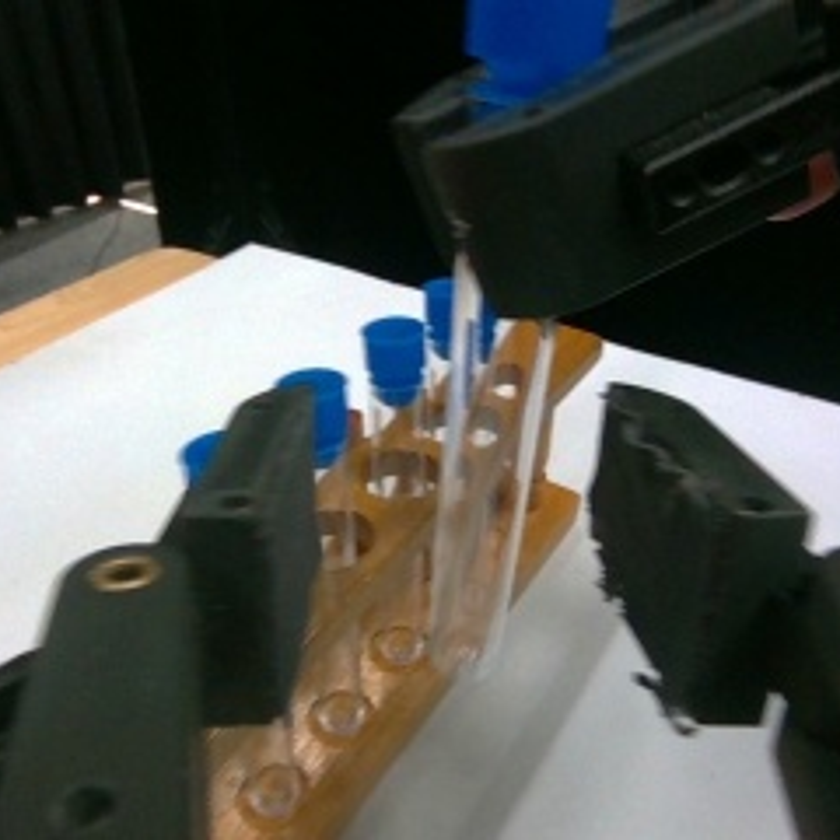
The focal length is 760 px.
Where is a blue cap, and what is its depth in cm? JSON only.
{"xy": [390, 334], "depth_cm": 19.3}
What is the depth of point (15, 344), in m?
0.48
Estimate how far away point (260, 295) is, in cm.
49.4
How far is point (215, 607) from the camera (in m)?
0.08
